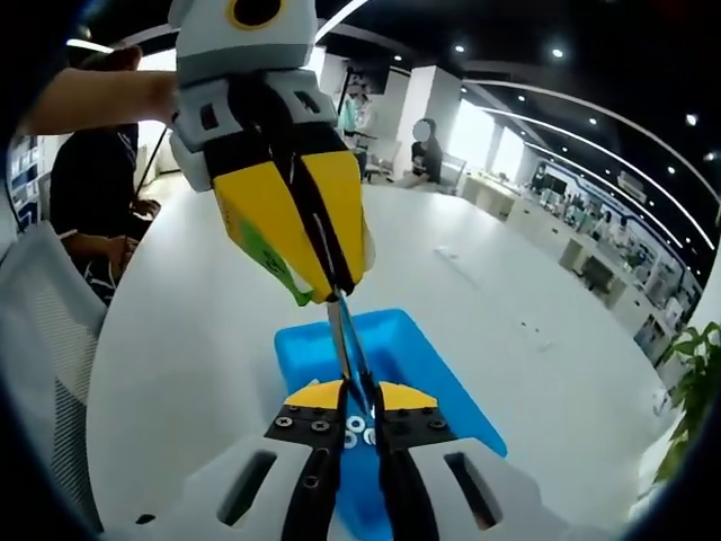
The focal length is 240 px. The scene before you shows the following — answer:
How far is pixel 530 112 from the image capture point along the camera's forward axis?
117.17 inches

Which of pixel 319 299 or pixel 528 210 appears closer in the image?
pixel 319 299

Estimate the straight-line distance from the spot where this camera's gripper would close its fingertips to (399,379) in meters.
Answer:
0.102

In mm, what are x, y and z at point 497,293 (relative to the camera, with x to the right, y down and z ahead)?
(251, 32, 392)

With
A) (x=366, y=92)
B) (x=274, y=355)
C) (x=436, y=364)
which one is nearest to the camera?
(x=436, y=364)

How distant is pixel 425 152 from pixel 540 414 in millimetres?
2503

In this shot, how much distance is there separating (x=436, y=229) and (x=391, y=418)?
1.876ft

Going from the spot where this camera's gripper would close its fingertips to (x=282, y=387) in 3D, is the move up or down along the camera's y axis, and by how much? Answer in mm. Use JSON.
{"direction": "down", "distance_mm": 35}

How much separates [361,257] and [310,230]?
18 millimetres

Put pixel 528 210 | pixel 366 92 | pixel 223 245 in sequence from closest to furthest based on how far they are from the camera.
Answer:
pixel 223 245 → pixel 366 92 → pixel 528 210

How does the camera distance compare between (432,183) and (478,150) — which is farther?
(478,150)

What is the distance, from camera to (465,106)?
3401mm

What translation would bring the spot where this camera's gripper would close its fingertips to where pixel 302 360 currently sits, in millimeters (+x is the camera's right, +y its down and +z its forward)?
(-55, 11, 68)

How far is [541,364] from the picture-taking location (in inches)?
10.20

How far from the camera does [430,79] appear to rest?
288.0cm

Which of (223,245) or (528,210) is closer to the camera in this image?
(223,245)

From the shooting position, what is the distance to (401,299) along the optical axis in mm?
324

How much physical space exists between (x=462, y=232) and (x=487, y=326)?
1.261 ft

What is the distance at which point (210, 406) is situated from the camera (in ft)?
0.486

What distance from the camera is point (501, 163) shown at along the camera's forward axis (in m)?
4.085

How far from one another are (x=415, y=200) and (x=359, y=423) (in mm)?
764

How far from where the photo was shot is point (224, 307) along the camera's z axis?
9.49 inches

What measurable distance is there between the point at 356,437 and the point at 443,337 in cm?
16.6

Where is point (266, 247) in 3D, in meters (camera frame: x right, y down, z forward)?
(-0.027, -0.008, 0.064)

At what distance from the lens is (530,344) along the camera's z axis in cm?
29.3

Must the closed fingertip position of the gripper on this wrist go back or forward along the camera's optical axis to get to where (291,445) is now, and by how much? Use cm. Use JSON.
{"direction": "back", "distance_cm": 7.1}

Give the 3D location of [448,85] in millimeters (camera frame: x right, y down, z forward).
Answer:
(1527, -3357, 2982)
